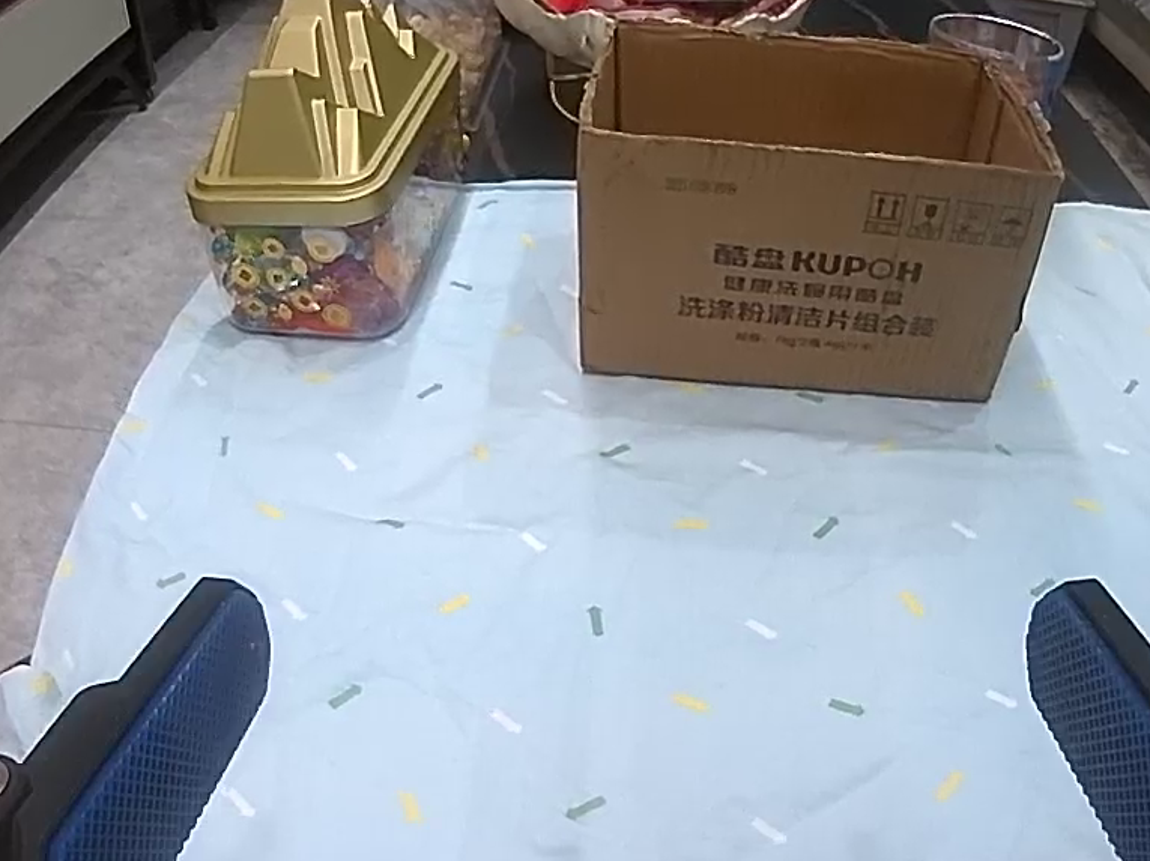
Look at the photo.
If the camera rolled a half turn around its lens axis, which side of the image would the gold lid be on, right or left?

Right.

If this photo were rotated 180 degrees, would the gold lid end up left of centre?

No.

